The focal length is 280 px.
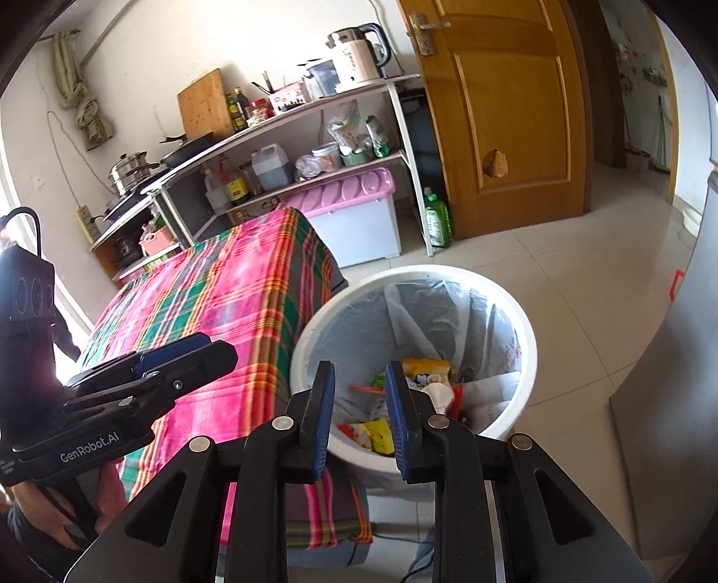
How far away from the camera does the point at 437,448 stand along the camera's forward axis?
7.0 cm

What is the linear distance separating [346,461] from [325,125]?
1.385 meters

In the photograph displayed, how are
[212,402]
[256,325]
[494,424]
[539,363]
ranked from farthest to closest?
[539,363], [256,325], [212,402], [494,424]

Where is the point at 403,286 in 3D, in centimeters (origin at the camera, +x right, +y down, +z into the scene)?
(5.9, -2.0, 34.6)

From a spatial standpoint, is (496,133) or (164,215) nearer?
(496,133)

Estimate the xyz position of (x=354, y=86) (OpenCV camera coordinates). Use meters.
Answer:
(-0.009, -0.695, 0.695)

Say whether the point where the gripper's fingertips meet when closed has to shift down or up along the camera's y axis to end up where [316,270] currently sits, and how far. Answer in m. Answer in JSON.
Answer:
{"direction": "up", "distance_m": 0.095}

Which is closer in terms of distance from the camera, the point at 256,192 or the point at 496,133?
the point at 496,133

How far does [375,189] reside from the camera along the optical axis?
1002 millimetres

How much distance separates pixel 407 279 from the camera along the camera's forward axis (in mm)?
341

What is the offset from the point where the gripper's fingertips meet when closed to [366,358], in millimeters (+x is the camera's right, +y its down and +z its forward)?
(12, 42, 249)

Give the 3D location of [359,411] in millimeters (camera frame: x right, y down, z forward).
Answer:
(3, 134, 320)

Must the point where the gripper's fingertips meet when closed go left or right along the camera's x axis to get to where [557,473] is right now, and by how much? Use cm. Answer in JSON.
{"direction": "right", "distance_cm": 5.2}

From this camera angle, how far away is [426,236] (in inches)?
42.43

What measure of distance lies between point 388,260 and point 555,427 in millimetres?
912

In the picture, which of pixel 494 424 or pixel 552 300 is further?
pixel 552 300

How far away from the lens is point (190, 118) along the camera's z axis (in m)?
1.004

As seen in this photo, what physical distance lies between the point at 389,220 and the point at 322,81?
0.651 m

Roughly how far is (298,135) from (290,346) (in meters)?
1.262

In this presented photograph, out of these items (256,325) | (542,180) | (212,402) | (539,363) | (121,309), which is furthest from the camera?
(542,180)

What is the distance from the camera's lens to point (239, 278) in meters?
0.367

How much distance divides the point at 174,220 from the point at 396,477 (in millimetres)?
1269

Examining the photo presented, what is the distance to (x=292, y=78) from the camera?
829 millimetres

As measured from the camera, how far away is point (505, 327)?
261 mm

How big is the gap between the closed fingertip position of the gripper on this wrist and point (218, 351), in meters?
0.074

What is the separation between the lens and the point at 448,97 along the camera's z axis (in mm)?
753

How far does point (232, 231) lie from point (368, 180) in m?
0.741
